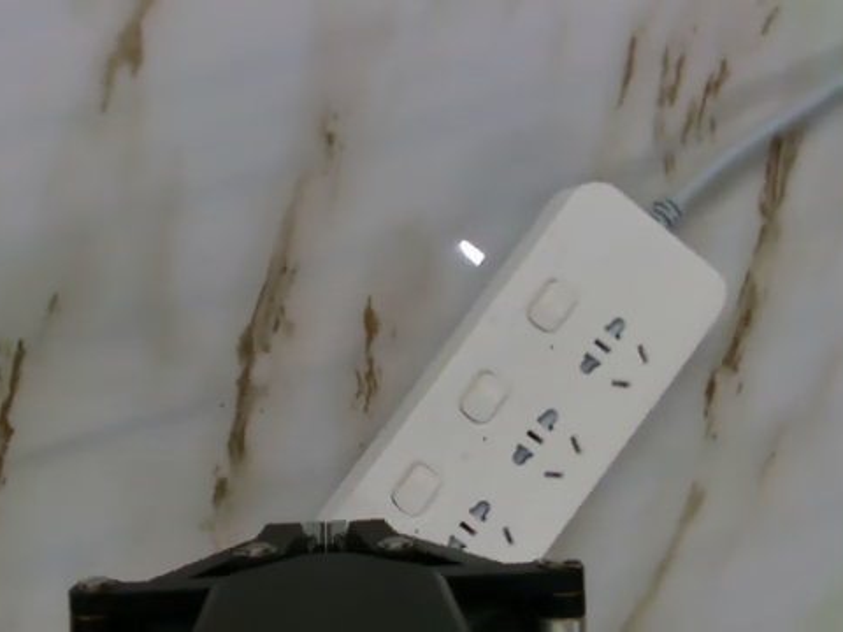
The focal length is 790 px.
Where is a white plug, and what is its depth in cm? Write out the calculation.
Position in the image: (529, 402)
Edge pixels: (450, 340), (612, 459)
Span in pixels = √((612 - 450)² + (459 - 340)²) = 201 px
Real span ≈ 7.7 cm
Depth = focal length × real span / span in pixels = 790 × 7.7 / 201 = 30.3 cm
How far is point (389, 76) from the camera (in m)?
0.31
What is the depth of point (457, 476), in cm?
29.5
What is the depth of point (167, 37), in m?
0.30
